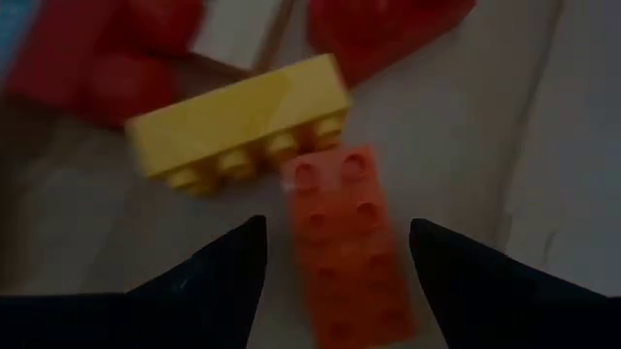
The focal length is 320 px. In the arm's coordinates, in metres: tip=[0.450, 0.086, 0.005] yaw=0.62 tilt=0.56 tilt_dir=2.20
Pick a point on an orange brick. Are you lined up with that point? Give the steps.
Orange brick: at (339, 233)
Spot straight below the gripper: (343, 228)
Offset right in the image ≈ -0.003 m
Offset up in the image ≈ -0.002 m
Image right, in the arm's axes = (cos(yaw), sin(yaw)) = (cos(0.62), sin(0.62)) = (0.814, 0.581)
Image up, in the arm's axes = (-sin(yaw), cos(yaw)) = (-0.581, 0.814)
Move = offset right · image right + offset up · image up = -0.003 · (0.814, 0.581) + (-0.002) · (-0.581, 0.814) = (-0.001, -0.003) m
Goal = tip + move = (0.450, 0.086) + (-0.001, -0.003) = (0.449, 0.083) m
Distance to move = √((-0.001)² + (-0.003)²) = 0.003 m
Lined up (within 0.02 m)? 0.003 < 0.02, so yes
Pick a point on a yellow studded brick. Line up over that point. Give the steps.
Yellow studded brick: at (243, 115)
Spot straight below the gripper: (343, 228)
Offset right in the image ≈ -0.031 m
Offset up in the image ≈ 0.031 m
Image right, in the arm's axes = (cos(yaw), sin(yaw)) = (cos(0.62), sin(0.62)) = (0.814, 0.581)
Image up, in the arm's axes = (-sin(yaw), cos(yaw)) = (-0.581, 0.814)
Move = offset right · image right + offset up · image up = -0.031 · (0.814, 0.581) + 0.031 · (-0.581, 0.814) = (-0.043, 0.007) m
Goal = tip + move = (0.450, 0.086) + (-0.043, 0.007) = (0.407, 0.093) m
Distance to move = √((-0.043)² + 0.007²) = 0.044 m
Already lined up (within 0.02 m)? 0.044 ≥ 0.02, so no
